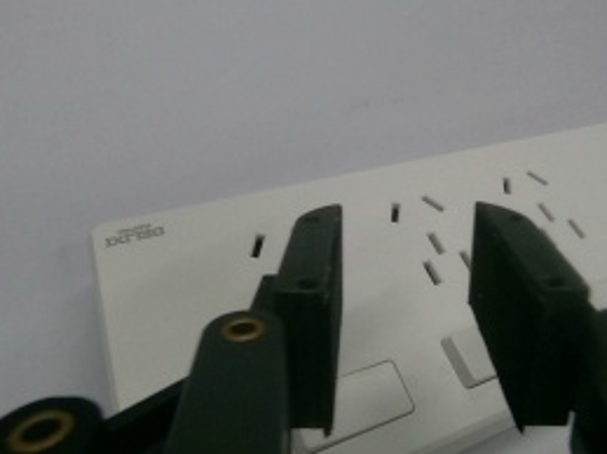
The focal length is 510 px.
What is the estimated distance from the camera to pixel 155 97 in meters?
0.216

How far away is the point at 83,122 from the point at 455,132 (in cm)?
15.3

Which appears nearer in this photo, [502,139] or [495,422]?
[495,422]

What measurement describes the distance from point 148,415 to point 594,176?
17.0cm

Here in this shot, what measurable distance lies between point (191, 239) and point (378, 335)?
0.189 feet

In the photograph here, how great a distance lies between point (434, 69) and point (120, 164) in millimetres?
154

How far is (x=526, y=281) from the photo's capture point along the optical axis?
0.074 metres

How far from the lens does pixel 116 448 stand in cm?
6.7

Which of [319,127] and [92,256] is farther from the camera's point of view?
[319,127]

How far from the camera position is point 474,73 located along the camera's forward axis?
250 millimetres

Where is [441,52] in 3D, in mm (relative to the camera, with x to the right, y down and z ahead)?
(73, -92, 259)

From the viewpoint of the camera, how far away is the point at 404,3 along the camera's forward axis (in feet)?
0.936

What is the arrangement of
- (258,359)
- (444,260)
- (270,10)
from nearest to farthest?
(258,359) → (444,260) → (270,10)

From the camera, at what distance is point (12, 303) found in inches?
6.14

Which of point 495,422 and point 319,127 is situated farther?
point 319,127

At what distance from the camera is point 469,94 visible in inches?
9.40

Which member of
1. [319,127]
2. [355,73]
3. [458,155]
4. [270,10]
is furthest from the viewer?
[270,10]

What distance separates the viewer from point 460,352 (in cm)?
12.7

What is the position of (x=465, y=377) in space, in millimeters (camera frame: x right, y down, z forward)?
(41, 38, 124)

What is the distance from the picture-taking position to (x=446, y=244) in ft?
0.495

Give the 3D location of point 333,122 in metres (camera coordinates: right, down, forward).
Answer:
(0.013, -0.045, 0.217)

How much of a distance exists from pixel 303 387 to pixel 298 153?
13.6 cm

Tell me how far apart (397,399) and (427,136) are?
0.424 feet
